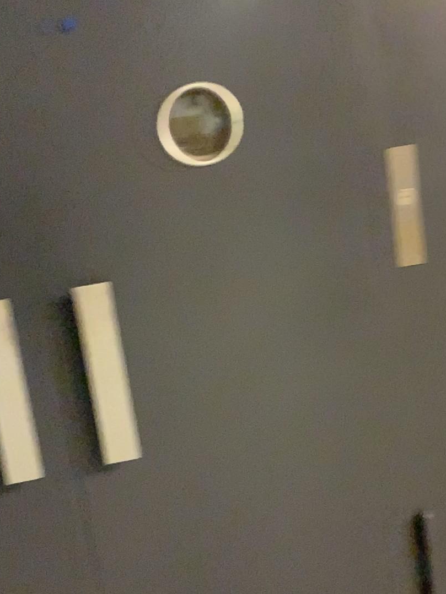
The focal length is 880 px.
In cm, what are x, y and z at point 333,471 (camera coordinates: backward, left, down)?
(-229, -29, 46)

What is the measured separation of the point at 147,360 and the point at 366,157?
734 millimetres

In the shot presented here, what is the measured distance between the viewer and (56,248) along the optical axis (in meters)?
2.09

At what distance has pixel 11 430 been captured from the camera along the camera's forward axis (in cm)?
212

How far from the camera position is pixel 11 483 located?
7.10 feet

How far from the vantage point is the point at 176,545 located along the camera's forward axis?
89.1 inches

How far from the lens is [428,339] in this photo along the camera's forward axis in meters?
2.27

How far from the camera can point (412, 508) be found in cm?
235

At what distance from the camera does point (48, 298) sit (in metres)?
2.11

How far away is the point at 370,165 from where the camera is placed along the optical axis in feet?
7.12

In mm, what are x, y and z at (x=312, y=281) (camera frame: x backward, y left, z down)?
(-2197, -225, -38)

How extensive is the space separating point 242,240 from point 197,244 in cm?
11

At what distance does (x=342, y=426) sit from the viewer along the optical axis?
2.27 meters

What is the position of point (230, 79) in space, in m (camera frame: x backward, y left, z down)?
(-2.08, -0.02, -0.51)
